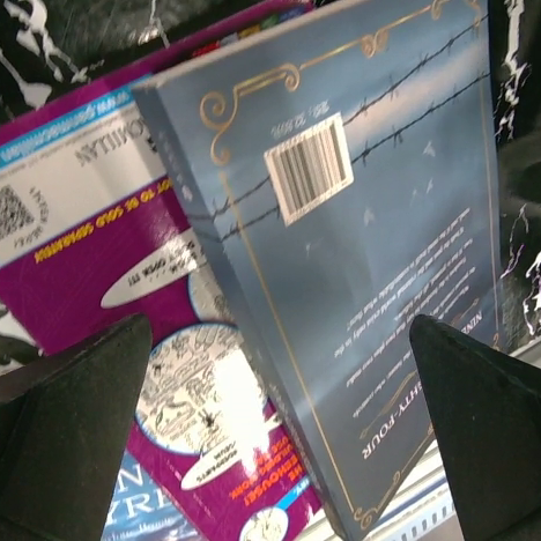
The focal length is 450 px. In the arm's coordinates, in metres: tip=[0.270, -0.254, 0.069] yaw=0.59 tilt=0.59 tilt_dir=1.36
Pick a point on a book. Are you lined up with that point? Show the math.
Book: pixel (325, 142)
Where the gripper would land: (283, 326)
Offset right in the image ≈ 0.017 m
Offset up in the image ≈ 0.057 m
Image right, in the arm's axes = (cos(yaw), sin(yaw)) = (cos(0.59), sin(0.59)) = (0.831, 0.556)
Image up, in the arm's axes = (-sin(yaw), cos(yaw)) = (-0.556, 0.831)
Move = offset right × image right + offset up × image up = 0.017 × (0.831, 0.556) + 0.057 × (-0.556, 0.831) = (-0.018, 0.057) m
New position = tip + move = (0.270, -0.254) + (-0.018, 0.057) = (0.252, -0.197) m
Length of the move = √((-0.018)² + 0.057²) = 0.060 m
Lined up (within 0.02 m)? 0.060 ≥ 0.02, so no
